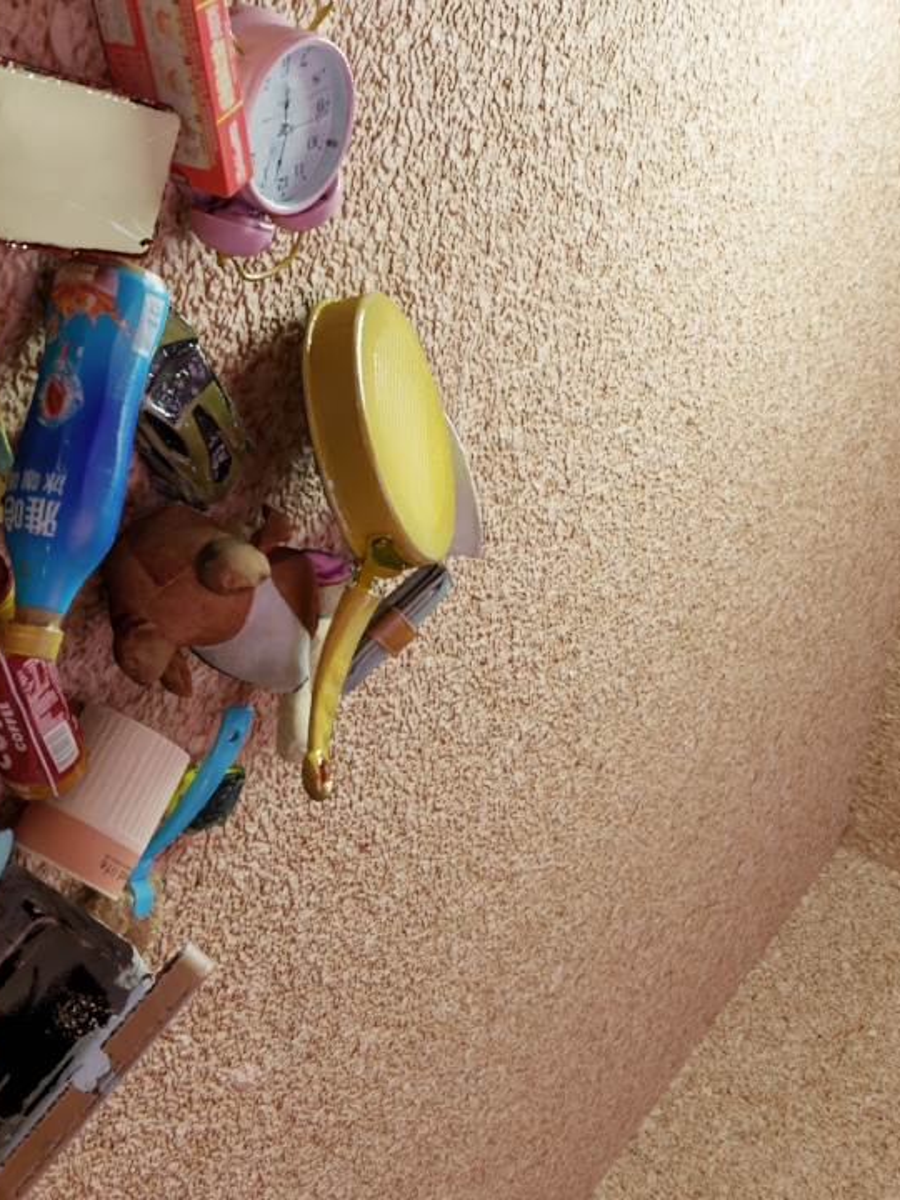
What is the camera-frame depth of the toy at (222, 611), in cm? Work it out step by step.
Opposite edges: (101, 574), (344, 574)
Real size across the line of sight ≈ 16.2 cm
Size in pixels = 344 - 101 = 243 px
Focal length ≈ 1530 px
Depth = focal length * real size / size in pixels = 1530 * 16.2 / 243 = 102.0 cm
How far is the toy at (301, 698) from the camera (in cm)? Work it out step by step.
Opposite edges: (327, 585), (284, 760)
Real size across the line of sight ≈ 13.5 cm
Size in pixels = sqrt((327 - 284)^2 + (760 - 585)^2) = 180 px
Depth = focal length * real size / size in pixels = 1530 * 13.5 / 180 = 114.8 cm
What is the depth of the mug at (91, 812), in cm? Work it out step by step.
Opposite edges: (142, 724), (62, 871)
Real size across the line of sight ≈ 11.1 cm
Size in pixels = sqrt((142 - 62)^2 + (871 - 724)^2) = 167 px
Depth = focal length * real size / size in pixels = 1530 * 11.1 / 167 = 101.7 cm
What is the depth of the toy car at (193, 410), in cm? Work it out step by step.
Opposite edges: (173, 310), (207, 509)
Real size across the line of sight ≈ 12.5 cm
Size in pixels = sqrt((207 - 173)^2 + (509 - 310)^2) = 202 px
Depth = focal length * real size / size in pixels = 1530 * 12.5 / 202 = 94.7 cm
